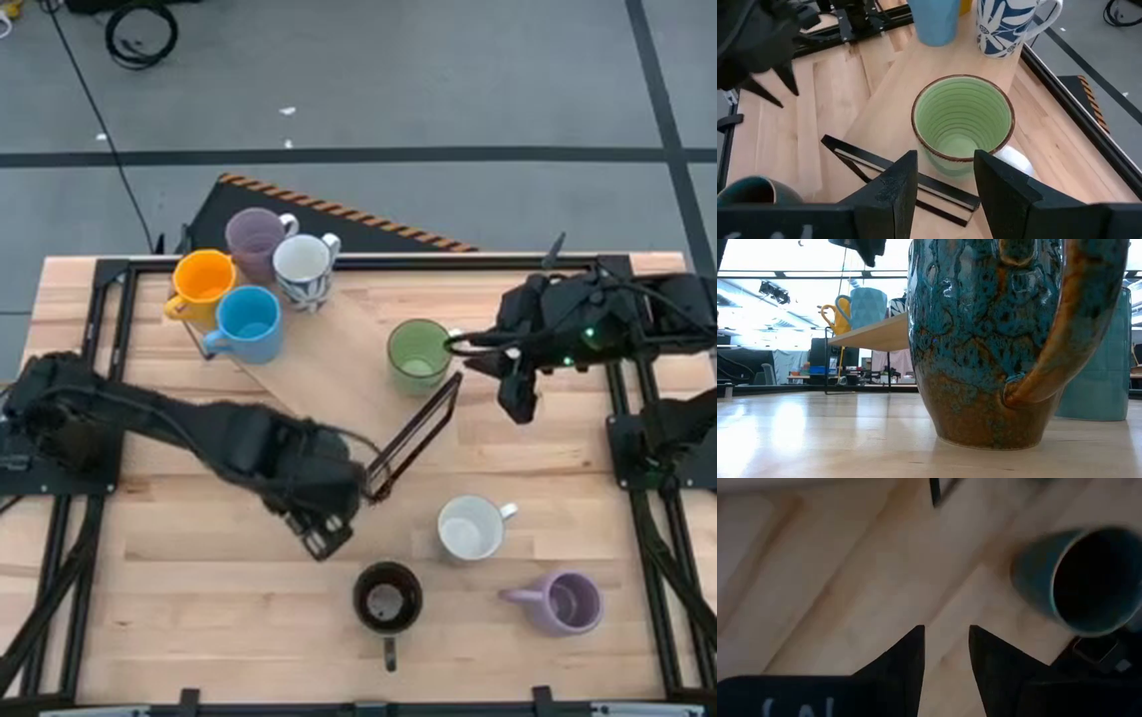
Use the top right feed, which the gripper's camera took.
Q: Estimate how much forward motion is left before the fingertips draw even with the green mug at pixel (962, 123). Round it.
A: 14 centimeters along the approach axis.
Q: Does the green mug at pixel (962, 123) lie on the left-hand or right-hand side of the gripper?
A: Going by the photo, right.
